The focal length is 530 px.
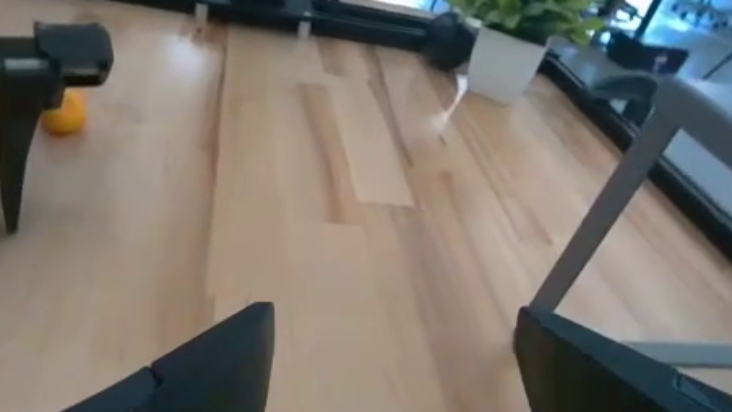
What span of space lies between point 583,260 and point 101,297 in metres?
0.22

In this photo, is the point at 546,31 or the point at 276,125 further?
the point at 546,31

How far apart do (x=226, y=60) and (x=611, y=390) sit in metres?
0.47

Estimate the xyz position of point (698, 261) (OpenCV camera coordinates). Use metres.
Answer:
(0.248, 0.042, 0.397)

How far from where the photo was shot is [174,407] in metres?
0.06

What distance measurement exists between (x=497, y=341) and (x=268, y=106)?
26.4 centimetres

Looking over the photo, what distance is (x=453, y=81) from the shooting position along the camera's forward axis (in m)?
0.58

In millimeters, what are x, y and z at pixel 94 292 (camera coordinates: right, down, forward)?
(-127, 41, 246)

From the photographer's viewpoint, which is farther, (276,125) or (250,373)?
(276,125)

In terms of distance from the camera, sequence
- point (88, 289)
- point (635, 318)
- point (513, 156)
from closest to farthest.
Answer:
point (88, 289) < point (635, 318) < point (513, 156)

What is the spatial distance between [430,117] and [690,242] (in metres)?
0.23

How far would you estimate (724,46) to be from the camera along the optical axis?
3348 millimetres

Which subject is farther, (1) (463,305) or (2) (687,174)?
(2) (687,174)

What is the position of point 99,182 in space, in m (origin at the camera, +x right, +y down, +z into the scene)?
(-0.157, -0.014, 0.311)

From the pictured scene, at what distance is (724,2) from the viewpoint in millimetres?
3459

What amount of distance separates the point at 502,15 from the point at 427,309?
31.1 centimetres

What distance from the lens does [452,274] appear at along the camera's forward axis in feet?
1.04

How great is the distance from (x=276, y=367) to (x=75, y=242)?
0.12 m

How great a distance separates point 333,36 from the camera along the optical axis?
59.8cm

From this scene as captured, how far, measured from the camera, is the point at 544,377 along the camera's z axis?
0.09m

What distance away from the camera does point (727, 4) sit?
345.6cm

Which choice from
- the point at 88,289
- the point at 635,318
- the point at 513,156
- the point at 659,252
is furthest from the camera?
the point at 513,156

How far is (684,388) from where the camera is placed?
2.79 inches
